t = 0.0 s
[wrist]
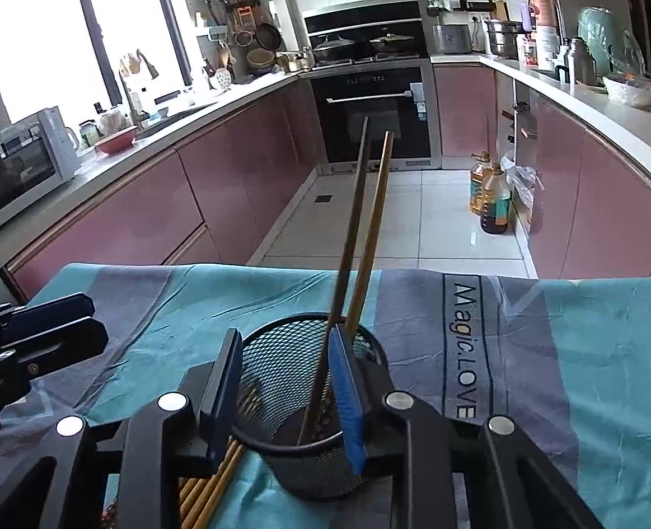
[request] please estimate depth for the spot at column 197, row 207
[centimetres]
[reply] 118
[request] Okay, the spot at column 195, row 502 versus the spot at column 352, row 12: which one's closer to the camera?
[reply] spot at column 195, row 502
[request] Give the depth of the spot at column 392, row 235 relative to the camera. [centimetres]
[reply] 170
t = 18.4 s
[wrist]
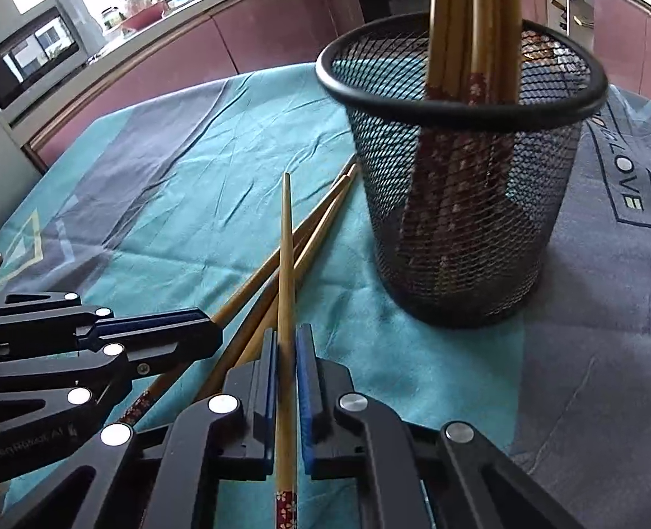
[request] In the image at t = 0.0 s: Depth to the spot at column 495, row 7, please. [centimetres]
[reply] 172
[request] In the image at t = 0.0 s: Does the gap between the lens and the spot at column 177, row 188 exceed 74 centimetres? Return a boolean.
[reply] True
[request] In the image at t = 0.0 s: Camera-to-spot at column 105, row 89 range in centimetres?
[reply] 133
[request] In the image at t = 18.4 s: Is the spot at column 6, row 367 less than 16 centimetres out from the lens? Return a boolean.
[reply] True
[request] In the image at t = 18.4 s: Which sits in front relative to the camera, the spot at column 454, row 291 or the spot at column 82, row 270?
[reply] spot at column 454, row 291
